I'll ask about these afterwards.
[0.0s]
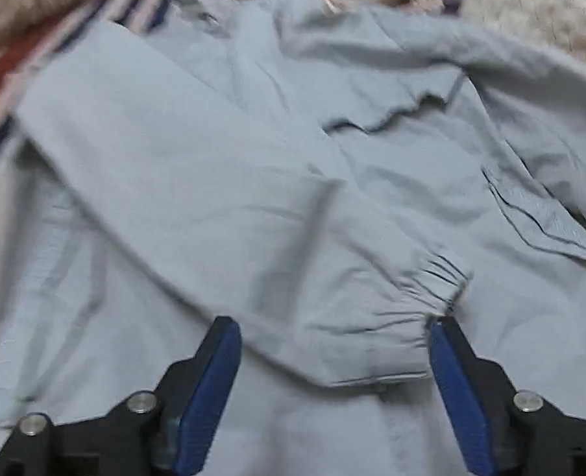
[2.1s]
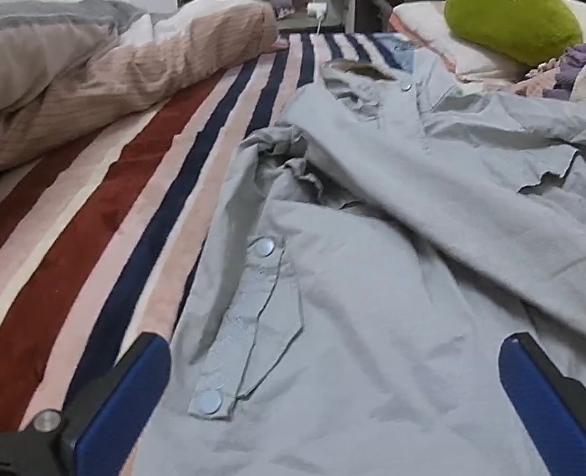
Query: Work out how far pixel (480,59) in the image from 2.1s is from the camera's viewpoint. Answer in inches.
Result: about 30.3 in
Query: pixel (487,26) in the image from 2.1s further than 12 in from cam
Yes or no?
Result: yes
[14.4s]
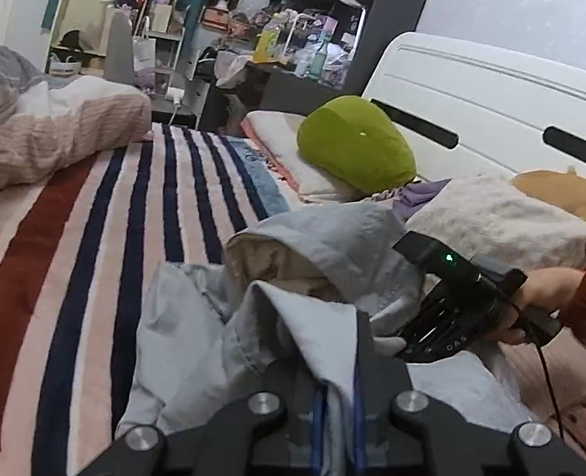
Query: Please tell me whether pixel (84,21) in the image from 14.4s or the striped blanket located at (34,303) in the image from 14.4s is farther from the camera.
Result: pixel (84,21) in the image from 14.4s
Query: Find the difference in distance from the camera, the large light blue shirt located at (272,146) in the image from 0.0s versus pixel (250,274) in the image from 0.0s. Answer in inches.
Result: about 1.4 in
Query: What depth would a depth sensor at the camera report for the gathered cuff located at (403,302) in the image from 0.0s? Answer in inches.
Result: about 6.8 in
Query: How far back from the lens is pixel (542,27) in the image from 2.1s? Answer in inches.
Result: about 24.6 in
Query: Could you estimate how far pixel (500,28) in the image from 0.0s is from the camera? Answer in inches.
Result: about 13.8 in
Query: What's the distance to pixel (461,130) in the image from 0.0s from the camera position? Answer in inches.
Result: about 13.5 in
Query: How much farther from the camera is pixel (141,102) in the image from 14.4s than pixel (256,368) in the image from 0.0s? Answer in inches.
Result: 29.1 in
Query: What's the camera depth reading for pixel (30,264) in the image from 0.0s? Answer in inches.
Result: about 8.0 in
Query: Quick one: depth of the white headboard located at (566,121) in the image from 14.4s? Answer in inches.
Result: about 32.9 in
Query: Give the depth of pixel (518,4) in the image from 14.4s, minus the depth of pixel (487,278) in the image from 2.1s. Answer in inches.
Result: 31.5 in
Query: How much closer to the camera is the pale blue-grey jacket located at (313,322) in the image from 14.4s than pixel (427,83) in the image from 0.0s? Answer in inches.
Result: 10.5 in
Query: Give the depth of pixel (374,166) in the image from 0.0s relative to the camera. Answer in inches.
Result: about 11.8 in
